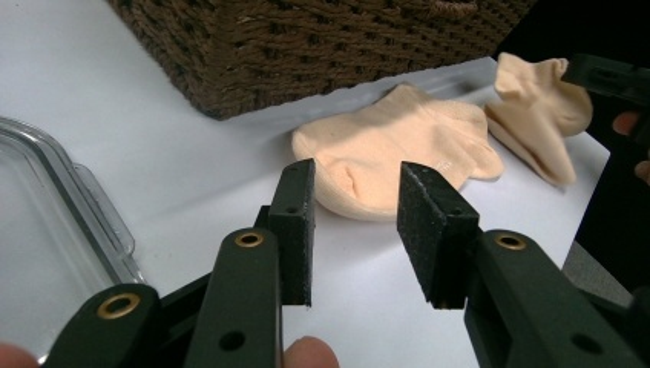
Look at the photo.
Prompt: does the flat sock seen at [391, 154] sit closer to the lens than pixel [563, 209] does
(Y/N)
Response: Y

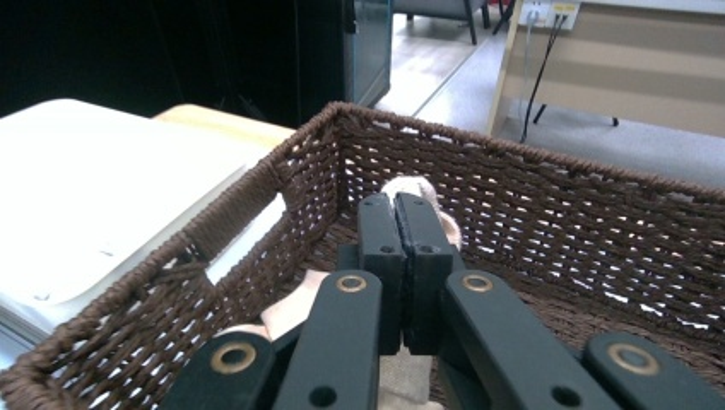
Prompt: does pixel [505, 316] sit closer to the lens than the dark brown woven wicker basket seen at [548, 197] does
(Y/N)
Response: Y

